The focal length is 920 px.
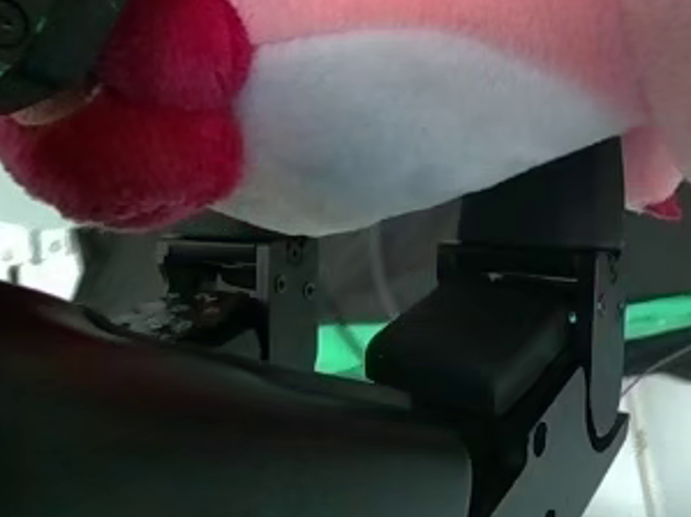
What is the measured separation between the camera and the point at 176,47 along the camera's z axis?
8.1 cm

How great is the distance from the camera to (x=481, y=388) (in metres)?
0.11

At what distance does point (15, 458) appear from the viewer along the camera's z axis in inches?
2.46

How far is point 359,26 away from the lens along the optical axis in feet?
0.27

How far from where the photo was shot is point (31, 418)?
64 millimetres
